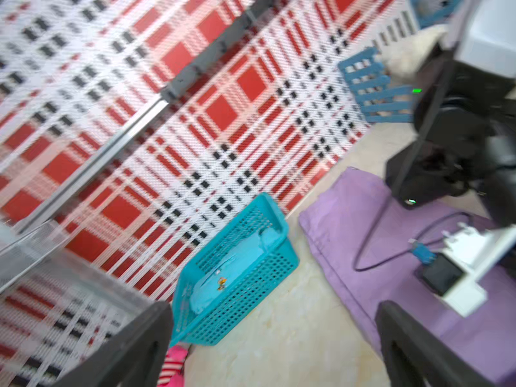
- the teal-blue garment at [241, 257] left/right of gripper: Left.
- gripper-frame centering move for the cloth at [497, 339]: Right: 9.5 in, down: 5.8 in.
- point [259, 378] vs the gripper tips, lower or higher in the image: Lower.
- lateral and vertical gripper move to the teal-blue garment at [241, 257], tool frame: Left: 2.8 in, down: 11.0 in.
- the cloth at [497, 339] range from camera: 9.1 in.
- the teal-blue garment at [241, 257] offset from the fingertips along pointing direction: 13.2 in.
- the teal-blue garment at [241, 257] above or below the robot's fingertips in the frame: Above.
